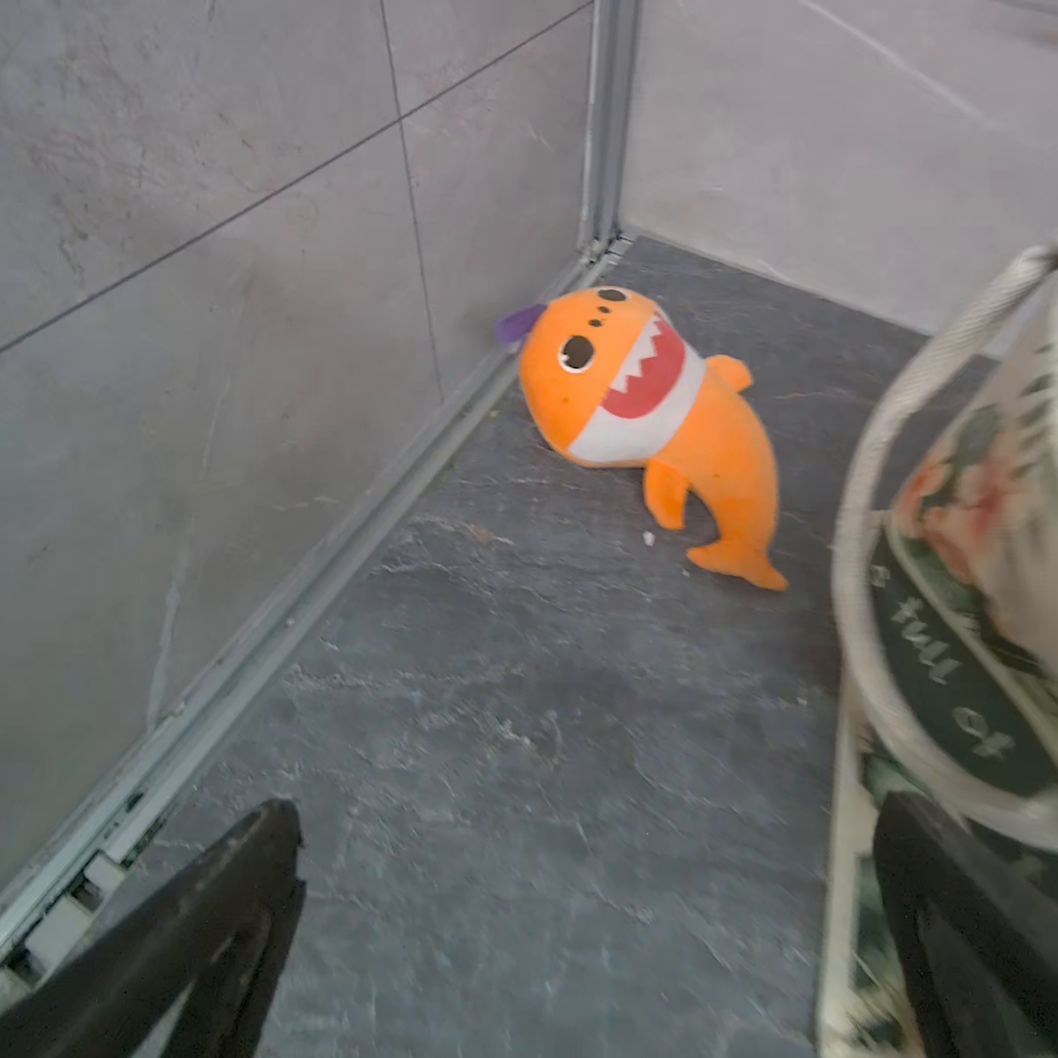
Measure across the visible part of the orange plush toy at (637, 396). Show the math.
Actual size: about 20.6 cm
Endpoints: (530, 309), (777, 511)
Size in pixels = sqrt((777 - 530)^2 + (511 - 309)^2) = 319 px
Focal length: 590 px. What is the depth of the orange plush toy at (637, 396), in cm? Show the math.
Depth = focal length * actual size / size in pixels = 590 * 20.6 / 319 = 38.1 cm
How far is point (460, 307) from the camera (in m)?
0.469
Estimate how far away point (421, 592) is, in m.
0.375
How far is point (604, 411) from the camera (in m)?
0.375
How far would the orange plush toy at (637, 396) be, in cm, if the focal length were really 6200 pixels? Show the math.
Depth = focal length * actual size / size in pixels = 6200 * 20.6 / 319 = 400.4 cm
